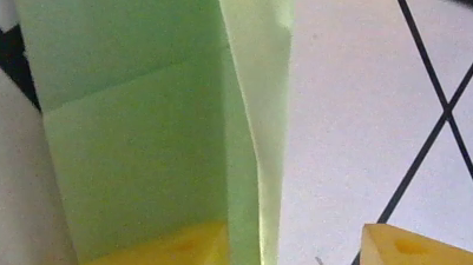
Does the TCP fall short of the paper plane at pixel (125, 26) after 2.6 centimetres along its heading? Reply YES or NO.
NO
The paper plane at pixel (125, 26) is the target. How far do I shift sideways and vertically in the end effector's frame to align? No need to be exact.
3 centimetres left, 4 centimetres up
